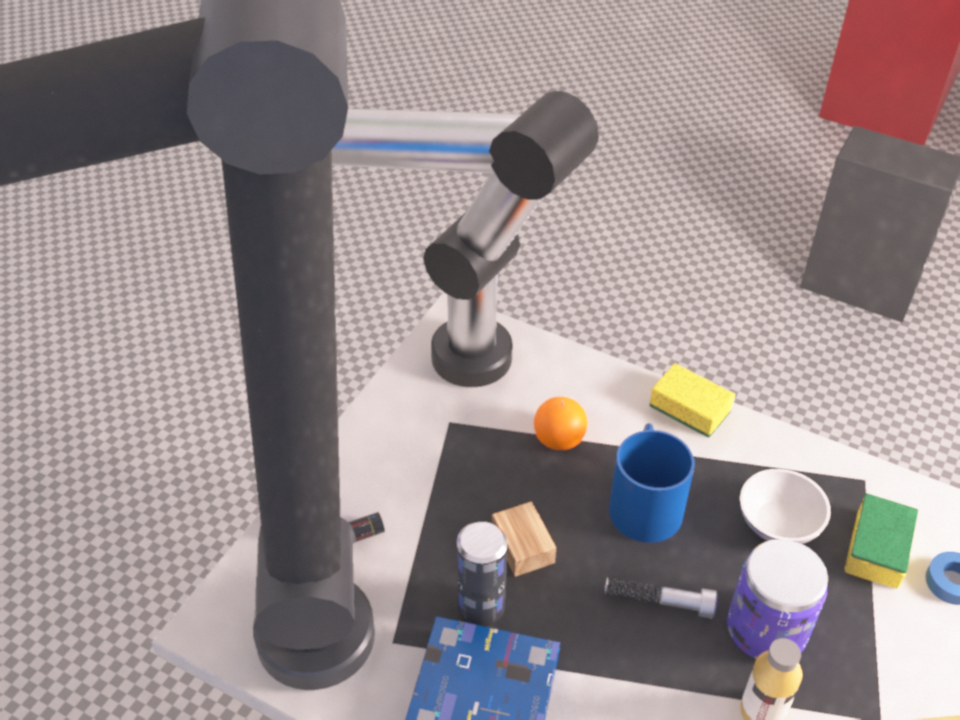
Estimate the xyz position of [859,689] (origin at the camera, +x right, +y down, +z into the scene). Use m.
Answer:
(0.408, 0.355, 1.245)

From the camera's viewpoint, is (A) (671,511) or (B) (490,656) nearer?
(B) (490,656)

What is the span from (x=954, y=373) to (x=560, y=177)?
1.531 metres

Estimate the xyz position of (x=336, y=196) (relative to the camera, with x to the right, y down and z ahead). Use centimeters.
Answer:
(-35.1, -40.0, 283.2)

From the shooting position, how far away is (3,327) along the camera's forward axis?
2.513m

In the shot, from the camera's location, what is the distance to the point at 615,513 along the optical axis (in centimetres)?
137.6

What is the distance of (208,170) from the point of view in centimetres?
290.1

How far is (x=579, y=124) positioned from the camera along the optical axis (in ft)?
4.057

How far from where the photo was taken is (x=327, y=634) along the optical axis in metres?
1.180

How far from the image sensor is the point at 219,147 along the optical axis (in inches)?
29.15

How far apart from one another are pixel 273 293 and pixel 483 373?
0.686 meters

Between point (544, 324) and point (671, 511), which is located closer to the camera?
point (671, 511)

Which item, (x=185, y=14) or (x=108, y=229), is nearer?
(x=108, y=229)

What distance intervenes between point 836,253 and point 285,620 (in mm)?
1728

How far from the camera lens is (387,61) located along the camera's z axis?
3250 millimetres

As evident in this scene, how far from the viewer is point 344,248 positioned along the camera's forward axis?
2699 mm

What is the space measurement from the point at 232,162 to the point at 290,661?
0.655m

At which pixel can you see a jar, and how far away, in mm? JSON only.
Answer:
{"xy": [777, 596], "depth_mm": 1190}

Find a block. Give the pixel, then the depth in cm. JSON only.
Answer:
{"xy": [525, 539], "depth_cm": 133.8}
